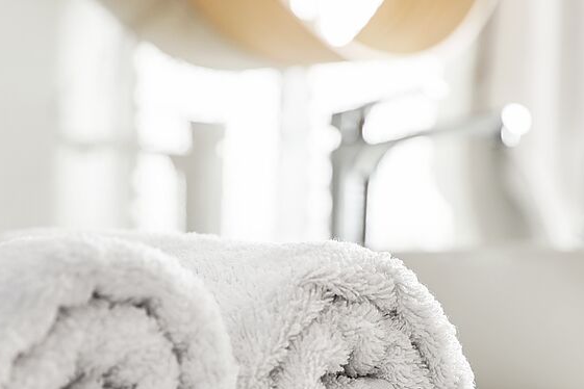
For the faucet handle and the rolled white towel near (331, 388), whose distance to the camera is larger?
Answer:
the faucet handle
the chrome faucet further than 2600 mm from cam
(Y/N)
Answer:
N
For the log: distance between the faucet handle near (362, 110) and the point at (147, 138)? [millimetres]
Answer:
176 mm
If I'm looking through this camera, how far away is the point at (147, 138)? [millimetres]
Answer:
1044 mm
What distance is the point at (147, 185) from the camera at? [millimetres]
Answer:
1044 mm
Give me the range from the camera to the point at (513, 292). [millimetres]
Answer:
960 mm
